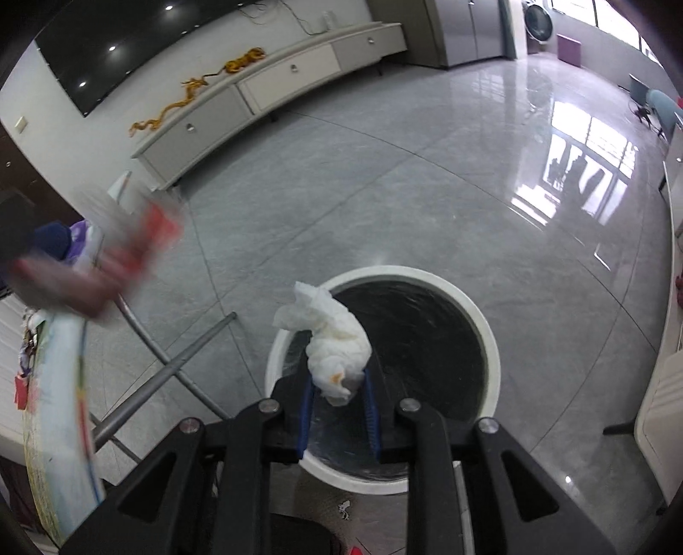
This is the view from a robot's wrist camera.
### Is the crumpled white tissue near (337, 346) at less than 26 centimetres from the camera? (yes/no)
yes

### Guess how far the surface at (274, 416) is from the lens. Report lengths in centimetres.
The depth is 7.1 centimetres.

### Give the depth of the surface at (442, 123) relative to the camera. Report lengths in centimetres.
Its depth is about 83.7 centimetres.

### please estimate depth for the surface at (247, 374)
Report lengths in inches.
Its depth is about 22.9 inches.

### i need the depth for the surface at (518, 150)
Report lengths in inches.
The surface at (518, 150) sits about 26.2 inches away.

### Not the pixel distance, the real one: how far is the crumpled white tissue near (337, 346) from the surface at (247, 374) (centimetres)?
About 55.5 centimetres, straight-line.

